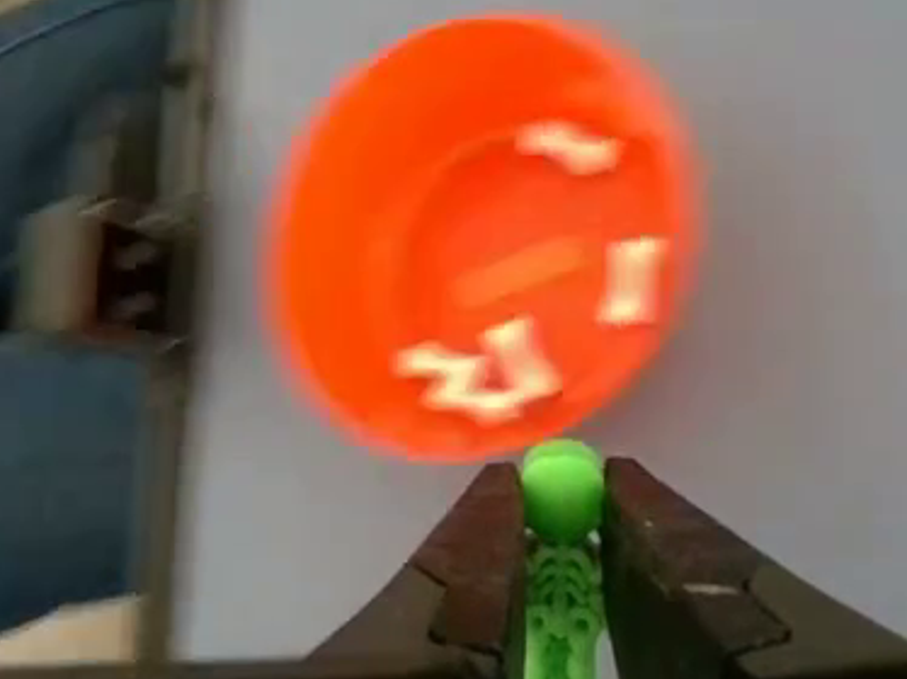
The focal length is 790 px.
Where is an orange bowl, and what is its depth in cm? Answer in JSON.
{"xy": [483, 231], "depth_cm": 24.7}
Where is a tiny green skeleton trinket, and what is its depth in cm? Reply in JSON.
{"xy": [556, 566], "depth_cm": 9.5}
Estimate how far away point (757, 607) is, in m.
0.07
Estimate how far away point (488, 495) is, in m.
0.09
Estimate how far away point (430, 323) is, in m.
0.25
